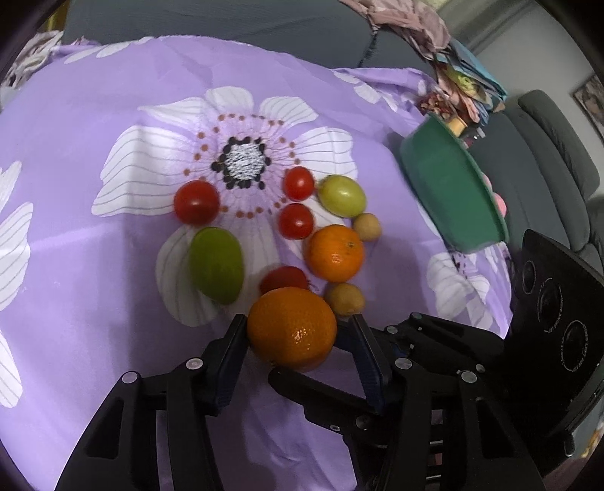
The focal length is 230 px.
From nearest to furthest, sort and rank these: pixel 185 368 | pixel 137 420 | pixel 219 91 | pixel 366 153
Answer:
pixel 137 420 < pixel 185 368 < pixel 219 91 < pixel 366 153

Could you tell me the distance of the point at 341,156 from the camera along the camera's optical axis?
0.223 m

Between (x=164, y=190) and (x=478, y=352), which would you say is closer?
(x=478, y=352)

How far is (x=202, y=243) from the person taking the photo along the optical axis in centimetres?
12.1

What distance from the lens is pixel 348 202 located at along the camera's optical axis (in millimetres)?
193

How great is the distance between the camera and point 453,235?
228mm

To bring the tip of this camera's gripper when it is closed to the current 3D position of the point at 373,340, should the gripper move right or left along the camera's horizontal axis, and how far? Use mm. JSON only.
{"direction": "right", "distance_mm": 32}

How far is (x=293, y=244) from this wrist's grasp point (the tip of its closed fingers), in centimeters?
6.8

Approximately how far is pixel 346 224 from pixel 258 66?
292 millimetres

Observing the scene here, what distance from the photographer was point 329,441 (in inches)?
4.33

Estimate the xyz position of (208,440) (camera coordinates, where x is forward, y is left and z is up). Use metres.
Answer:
(0.048, 0.026, -0.052)

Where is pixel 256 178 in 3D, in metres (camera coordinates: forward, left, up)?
(0.182, 0.037, 0.066)

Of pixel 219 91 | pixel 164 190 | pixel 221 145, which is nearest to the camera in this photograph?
pixel 164 190

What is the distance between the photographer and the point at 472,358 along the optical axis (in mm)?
98

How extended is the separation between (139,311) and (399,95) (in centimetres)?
77.0

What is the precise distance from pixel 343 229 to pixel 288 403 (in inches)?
4.77

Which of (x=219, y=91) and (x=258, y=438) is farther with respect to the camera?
(x=219, y=91)

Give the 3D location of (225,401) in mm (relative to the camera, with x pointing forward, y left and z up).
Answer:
(71, 28, -52)

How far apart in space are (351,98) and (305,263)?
0.359 metres

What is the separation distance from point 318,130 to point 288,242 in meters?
0.123

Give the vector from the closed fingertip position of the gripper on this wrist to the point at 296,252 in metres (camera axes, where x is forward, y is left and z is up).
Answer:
(0.047, 0.003, 0.040)

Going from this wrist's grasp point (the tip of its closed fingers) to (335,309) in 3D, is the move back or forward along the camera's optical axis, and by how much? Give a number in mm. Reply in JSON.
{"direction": "forward", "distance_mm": 26}

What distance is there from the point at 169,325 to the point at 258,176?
0.442ft

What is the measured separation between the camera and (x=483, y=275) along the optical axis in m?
0.332

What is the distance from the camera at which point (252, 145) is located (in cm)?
17.8

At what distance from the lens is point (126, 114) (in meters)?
0.123

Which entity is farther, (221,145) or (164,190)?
(221,145)
